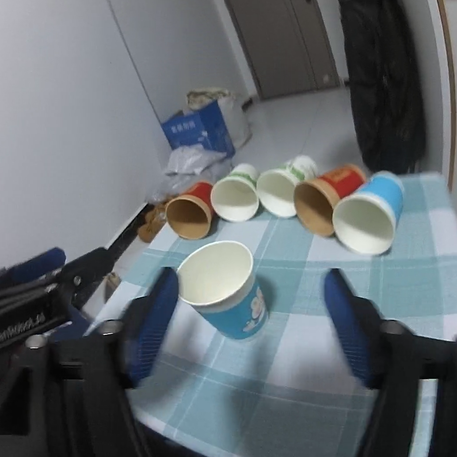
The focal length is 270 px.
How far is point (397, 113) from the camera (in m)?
0.486
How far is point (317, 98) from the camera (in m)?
2.310
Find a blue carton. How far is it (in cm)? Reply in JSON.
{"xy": [204, 126], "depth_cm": 147.9}
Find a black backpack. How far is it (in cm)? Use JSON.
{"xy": [383, 78], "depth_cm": 45.7}
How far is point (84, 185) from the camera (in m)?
1.078
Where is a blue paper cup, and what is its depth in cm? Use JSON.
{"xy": [217, 279], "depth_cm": 25.1}
